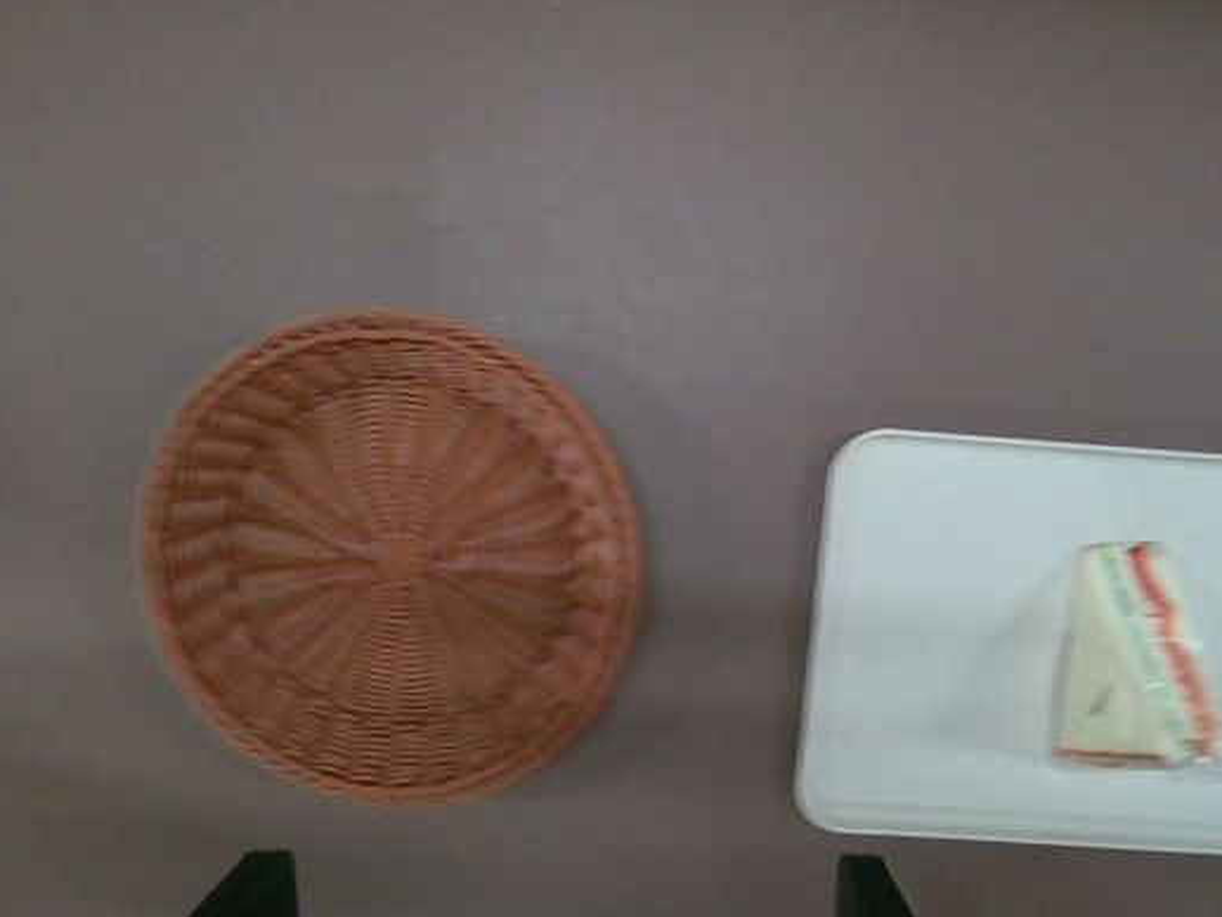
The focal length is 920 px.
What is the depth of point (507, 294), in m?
0.56
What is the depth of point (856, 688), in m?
0.60
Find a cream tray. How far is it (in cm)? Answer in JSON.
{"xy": [918, 632], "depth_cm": 59.3}
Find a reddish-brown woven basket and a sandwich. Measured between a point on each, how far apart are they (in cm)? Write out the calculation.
Reddish-brown woven basket: at (388, 558), depth ≈ 57.2 cm
Sandwich: at (1135, 665), depth ≈ 57.6 cm
Offset across the image ≈ 47.4 cm
Depth offset = 57.6 − 57.2 = 0.4 cm
Straight-line distance = √(offset across the image² + depth offset²) = √(47.4² + 0.4²) = 47.4 cm
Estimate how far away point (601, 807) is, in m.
0.61
